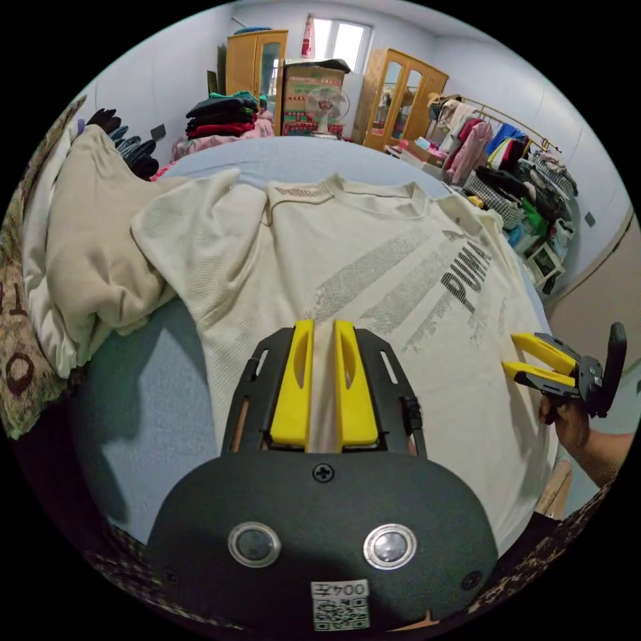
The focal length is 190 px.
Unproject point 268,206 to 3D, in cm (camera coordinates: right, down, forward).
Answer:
(-8.6, -19.0, 25.8)

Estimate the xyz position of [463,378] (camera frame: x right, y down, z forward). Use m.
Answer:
(0.179, 0.066, 0.195)

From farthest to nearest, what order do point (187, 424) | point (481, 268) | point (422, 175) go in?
point (422, 175) → point (481, 268) → point (187, 424)

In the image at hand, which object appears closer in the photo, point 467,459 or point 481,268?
point 467,459

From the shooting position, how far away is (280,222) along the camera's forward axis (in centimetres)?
24.4

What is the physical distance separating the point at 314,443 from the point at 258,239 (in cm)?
23.7

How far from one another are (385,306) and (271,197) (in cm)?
24.1

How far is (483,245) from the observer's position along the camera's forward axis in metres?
0.337

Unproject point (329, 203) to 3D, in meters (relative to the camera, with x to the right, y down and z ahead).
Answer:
(0.013, -0.223, 0.302)

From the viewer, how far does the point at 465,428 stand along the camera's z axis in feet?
0.555

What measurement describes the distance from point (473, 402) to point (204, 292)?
0.327m

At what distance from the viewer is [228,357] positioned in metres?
0.152

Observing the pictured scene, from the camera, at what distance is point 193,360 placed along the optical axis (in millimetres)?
169

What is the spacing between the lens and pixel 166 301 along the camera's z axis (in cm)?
17.8

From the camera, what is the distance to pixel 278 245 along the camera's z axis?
0.760ft

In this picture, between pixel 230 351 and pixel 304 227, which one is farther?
pixel 304 227

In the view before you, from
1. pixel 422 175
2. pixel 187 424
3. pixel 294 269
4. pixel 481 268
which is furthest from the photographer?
pixel 422 175

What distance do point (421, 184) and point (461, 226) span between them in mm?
203

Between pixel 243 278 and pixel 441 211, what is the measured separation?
48.4 centimetres

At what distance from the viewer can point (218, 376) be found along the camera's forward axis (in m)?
0.142

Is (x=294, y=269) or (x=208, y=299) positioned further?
(x=294, y=269)

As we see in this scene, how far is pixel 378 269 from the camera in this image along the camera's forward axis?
246 mm

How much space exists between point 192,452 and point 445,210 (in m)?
0.645
